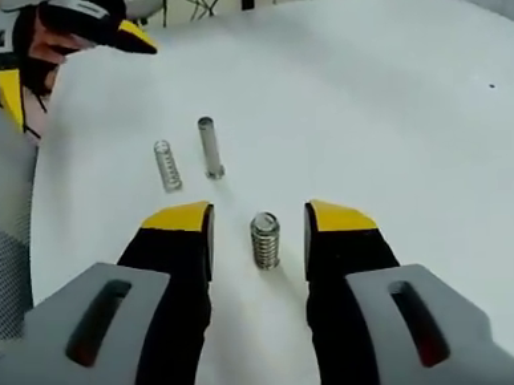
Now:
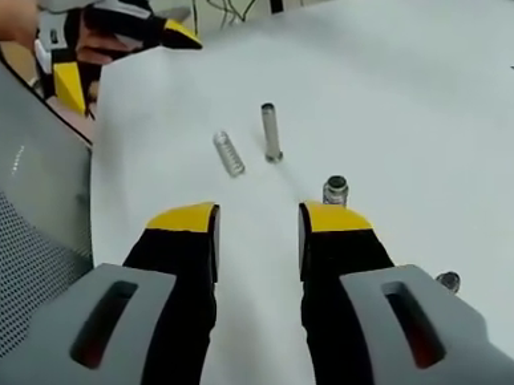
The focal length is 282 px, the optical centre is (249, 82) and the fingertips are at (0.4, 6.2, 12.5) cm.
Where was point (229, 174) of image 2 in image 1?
[164, 188]
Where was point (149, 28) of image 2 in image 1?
[103, 29]
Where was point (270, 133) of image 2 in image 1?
[209, 149]
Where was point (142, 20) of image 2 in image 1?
[97, 20]
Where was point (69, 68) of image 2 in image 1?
[10, 75]
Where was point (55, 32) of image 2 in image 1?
[3, 33]
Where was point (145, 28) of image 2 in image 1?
[99, 28]
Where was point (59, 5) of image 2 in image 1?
[9, 3]
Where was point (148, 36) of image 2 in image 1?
[102, 37]
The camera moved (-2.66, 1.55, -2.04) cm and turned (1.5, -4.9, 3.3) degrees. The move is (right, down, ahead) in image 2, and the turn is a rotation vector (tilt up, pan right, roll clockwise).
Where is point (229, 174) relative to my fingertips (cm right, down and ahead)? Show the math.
In image 1: (164, 188)
Lens distortion: too large to triangulate
Estimated depth ≈ 25.0 cm
Right of the camera ≈ -1.9 cm
Down from the camera ≈ 8.5 cm
Offset = (right, down, depth) - fingertips = (-1.9, 8.5, 25.0) - (0.4, 6.2, 12.5) = (-2.3, 2.3, 12.5) cm
Between the fingers? no
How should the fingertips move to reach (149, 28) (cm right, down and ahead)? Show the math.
In image 1: (103, 29)
Lens distortion: too large to triangulate
Estimated depth ≈ 26.5 cm
Right of the camera ≈ -10.0 cm
Down from the camera ≈ -5.4 cm
Offset = (right, down, depth) - fingertips = (-10.0, -5.4, 26.5) - (0.4, 6.2, 12.5) = (-10.4, -11.6, 14.0) cm
Between the fingers? no
